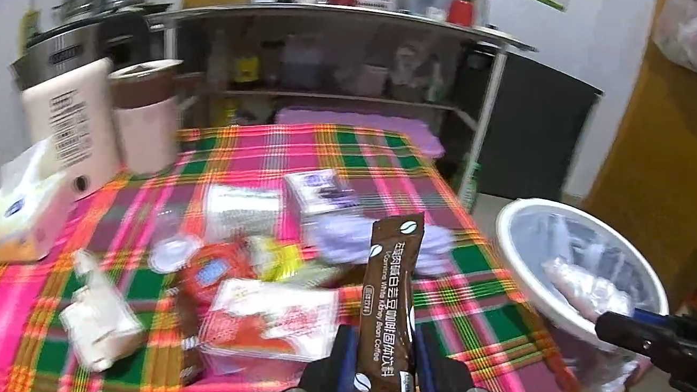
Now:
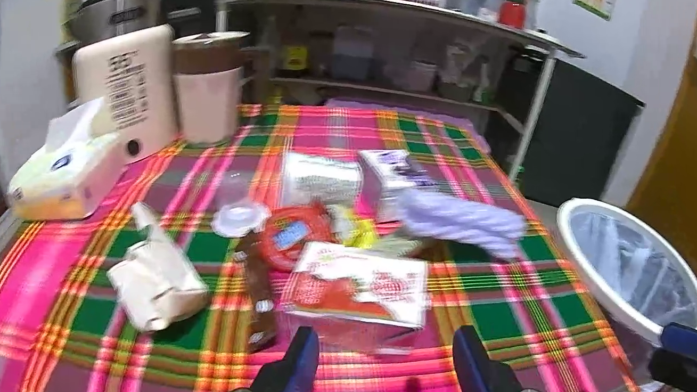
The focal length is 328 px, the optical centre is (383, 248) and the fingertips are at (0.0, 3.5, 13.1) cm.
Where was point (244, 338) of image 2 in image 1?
[177, 372]
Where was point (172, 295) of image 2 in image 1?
[110, 338]
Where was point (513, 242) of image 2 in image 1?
[442, 256]
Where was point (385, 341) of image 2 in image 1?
[297, 372]
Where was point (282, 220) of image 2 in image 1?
[202, 258]
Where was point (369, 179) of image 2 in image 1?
[293, 204]
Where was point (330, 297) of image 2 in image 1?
[241, 335]
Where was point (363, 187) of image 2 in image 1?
[287, 213]
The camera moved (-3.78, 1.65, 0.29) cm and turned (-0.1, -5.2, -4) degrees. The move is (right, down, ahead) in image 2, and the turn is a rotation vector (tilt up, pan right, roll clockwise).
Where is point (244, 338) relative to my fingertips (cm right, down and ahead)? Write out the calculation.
In image 1: (177, 372)
Lens distortion: too large to triangulate
Estimated depth ≈ 17.4 cm
Right of the camera ≈ -8.1 cm
Down from the camera ≈ 5.3 cm
From the fingertips = (right, down, depth) - fingertips = (-8.1, 5.3, 17.4) - (0.0, 3.5, 13.1) = (-8.1, 1.8, 4.3) cm
Between the fingers? no
